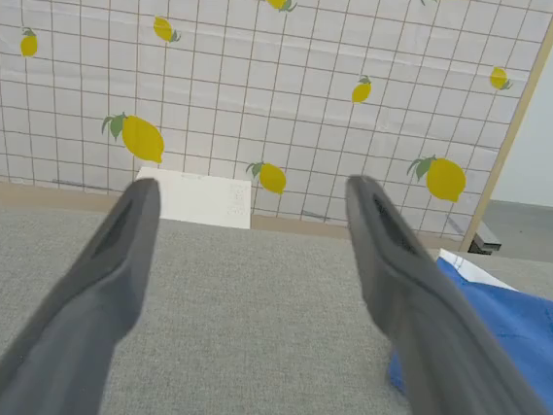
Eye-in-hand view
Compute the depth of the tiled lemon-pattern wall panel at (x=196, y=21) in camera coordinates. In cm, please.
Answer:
78 cm.
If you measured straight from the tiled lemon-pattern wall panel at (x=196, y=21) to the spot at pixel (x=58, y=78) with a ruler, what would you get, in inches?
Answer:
11 in.
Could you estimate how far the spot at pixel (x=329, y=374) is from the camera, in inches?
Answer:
12 in.
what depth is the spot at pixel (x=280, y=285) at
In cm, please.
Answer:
37 cm.
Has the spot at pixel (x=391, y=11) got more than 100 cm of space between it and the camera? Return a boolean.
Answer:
False
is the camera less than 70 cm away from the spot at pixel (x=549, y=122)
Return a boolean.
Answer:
False
